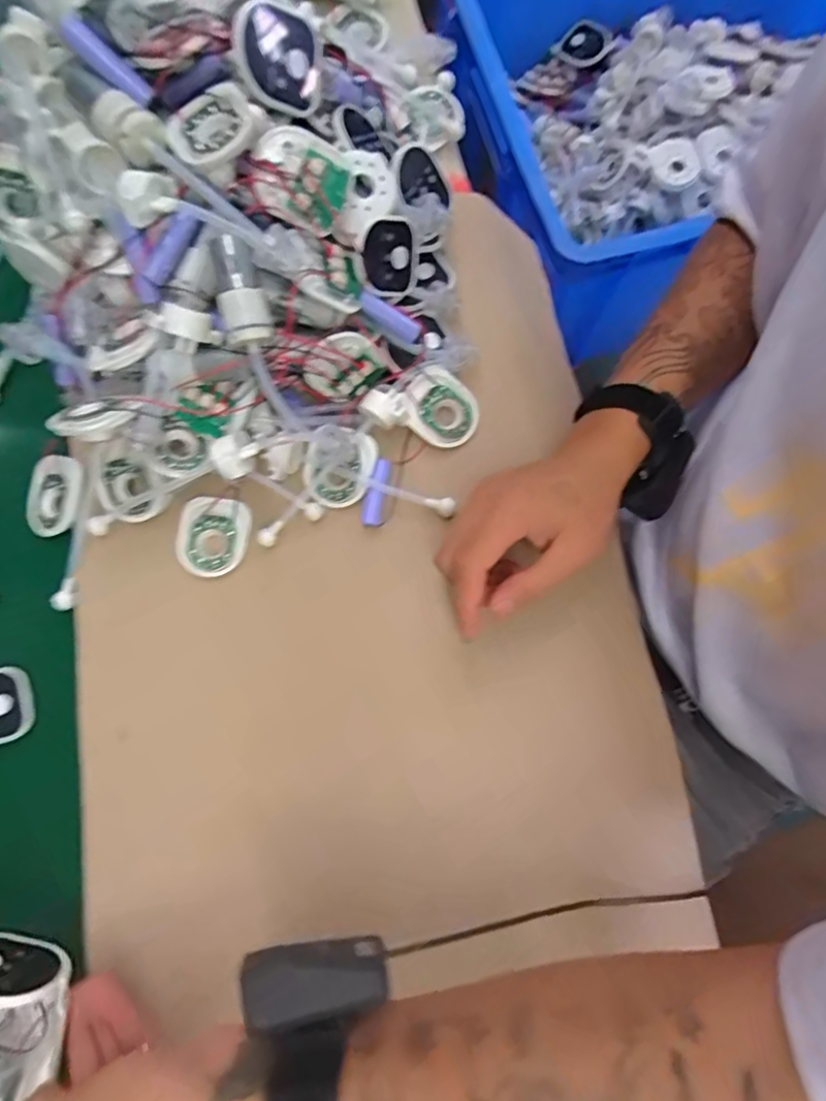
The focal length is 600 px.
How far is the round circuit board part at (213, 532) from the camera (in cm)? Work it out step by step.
Edges: (213, 496), (213, 578)
Real size ≈ 6.0 cm
Size in pixels = 578 - 496 = 82 px
Distance = focal length · real size / size in pixels = 600 · 6.0 / 82 = 43.9 cm
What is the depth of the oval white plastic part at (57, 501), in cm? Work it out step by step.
Edges: (62, 454), (45, 538)
Real size ≈ 6.3 cm
Size in pixels = √((62 - 45)² + (538 - 454)²) = 86 px
Distance = focal length · real size / size in pixels = 600 · 6.3 / 86 = 44.0 cm
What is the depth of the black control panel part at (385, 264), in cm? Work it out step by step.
Edges: (385, 218), (394, 301)
Real size ≈ 5.7 cm
Size in pixels = √((394 - 385)² + (301 - 218)²) = 83 px
Distance = focal length · real size / size in pixels = 600 · 5.7 / 83 = 41.2 cm
